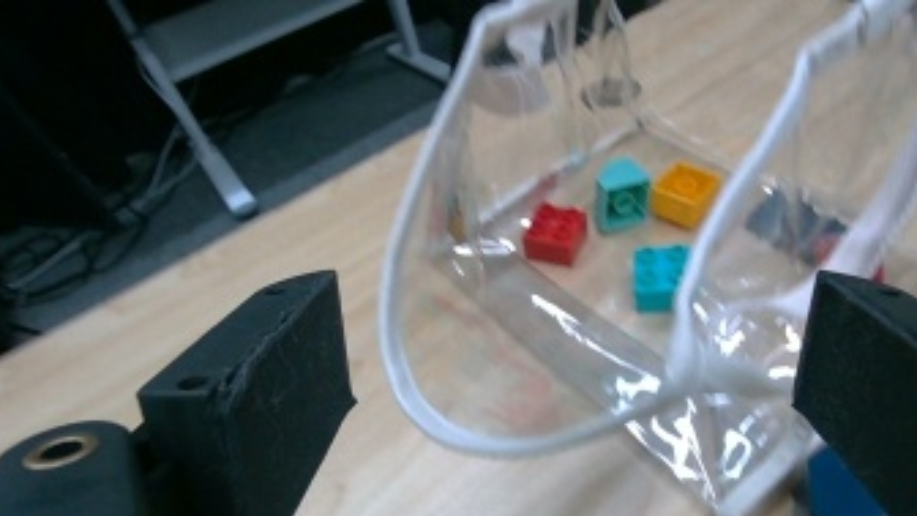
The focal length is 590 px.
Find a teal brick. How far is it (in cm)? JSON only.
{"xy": [623, 181], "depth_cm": 36.0}
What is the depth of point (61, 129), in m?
1.655
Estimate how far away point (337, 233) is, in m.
0.419
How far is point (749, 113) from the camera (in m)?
0.447
